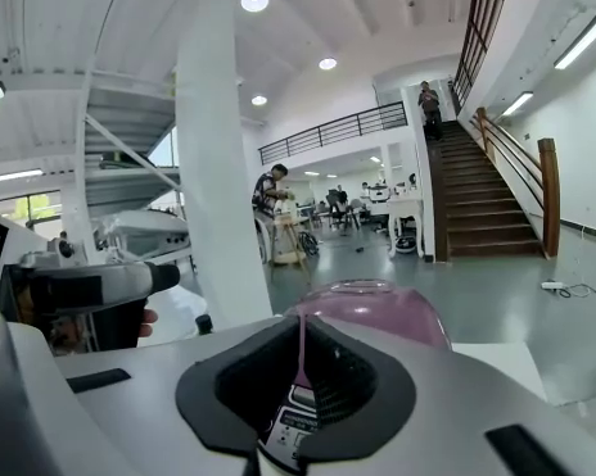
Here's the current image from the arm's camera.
A string stretched from the surface at [420, 266] to the surface at [371, 234] would measure 198 cm.
A string stretched from the surface at [138, 139] to the surface at [421, 239] would measure 306 cm.
A string stretched from the surface at [434, 203] to the surface at [211, 144] would measure 216 cm.
Measured from the camera, the surface at [371, 234] is 390 cm away.
